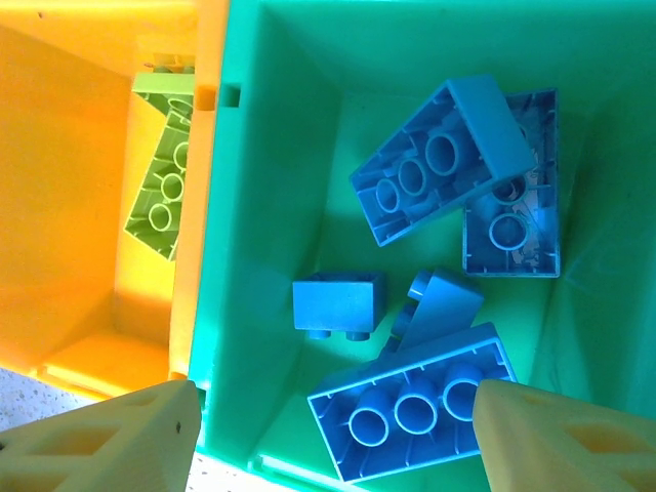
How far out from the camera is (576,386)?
0.11 metres

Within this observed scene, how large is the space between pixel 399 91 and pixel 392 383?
0.11 metres

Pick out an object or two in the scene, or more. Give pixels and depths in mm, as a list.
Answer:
- lime green lego [165, 196]: 188 mm
- green container [257, 205]: 123 mm

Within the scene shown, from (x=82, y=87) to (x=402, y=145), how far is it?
0.16 m

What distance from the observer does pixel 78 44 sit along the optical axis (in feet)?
0.54

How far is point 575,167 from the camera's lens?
15.0cm

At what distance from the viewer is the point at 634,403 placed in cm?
8.5

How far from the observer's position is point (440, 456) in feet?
0.39

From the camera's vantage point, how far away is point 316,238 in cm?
17.8

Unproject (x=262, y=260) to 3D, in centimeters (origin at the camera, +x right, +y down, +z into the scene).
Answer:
(-2.2, 0.4, 13.4)

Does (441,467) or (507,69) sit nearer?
(507,69)

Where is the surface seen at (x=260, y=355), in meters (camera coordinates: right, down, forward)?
(-0.025, 0.038, 0.146)

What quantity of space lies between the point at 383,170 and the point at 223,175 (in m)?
0.07

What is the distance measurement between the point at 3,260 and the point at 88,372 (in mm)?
63

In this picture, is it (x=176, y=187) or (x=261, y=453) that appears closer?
(x=261, y=453)

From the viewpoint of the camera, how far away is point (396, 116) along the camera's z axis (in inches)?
6.72

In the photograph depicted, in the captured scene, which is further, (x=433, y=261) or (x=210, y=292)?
(x=433, y=261)

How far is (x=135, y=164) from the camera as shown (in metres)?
0.22
